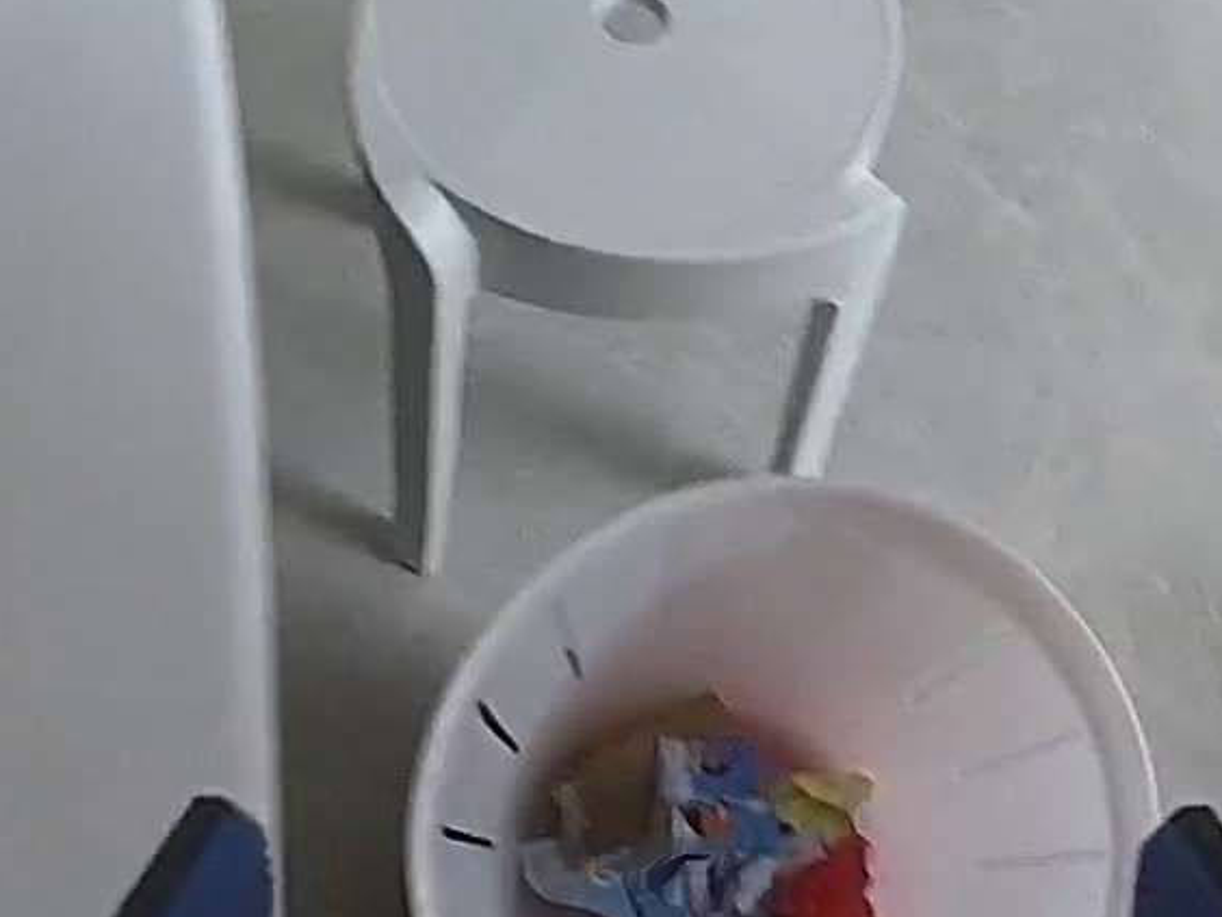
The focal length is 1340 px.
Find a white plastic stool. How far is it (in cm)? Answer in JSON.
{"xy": [620, 48], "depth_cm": 62.6}
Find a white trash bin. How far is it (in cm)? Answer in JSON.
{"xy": [874, 636], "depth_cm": 54.9}
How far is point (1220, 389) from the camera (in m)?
1.12
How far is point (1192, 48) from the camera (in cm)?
123.8
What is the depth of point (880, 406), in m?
1.07
